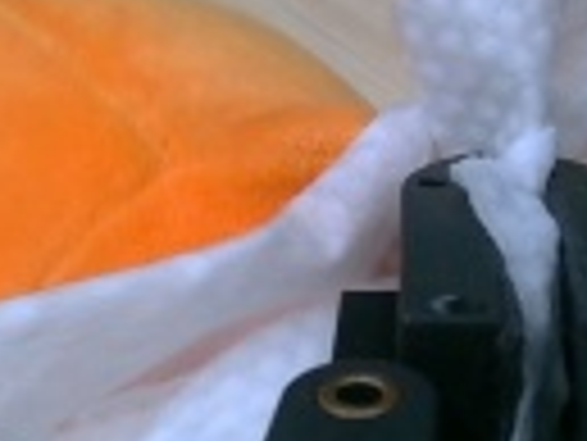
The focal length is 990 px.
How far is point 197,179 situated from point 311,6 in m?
0.188

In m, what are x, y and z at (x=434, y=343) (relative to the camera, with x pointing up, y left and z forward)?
(-0.009, -0.011, 0.076)

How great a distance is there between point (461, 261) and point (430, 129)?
0.043 metres

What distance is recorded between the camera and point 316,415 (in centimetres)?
6.9

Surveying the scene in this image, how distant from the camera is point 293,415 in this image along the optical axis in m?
0.069

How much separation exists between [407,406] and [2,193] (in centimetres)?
8.3

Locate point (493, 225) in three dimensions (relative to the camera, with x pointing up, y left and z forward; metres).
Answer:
(0.000, -0.020, 0.095)

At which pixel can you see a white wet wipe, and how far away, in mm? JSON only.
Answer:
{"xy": [197, 370], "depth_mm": 105}

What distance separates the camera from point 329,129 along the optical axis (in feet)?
0.431

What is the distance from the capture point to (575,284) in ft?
0.271

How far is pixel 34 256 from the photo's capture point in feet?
0.437

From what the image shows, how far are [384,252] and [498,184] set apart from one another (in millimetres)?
20

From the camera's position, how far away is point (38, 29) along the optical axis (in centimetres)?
14.5

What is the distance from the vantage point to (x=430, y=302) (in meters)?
0.078

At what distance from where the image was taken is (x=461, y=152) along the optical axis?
0.398ft
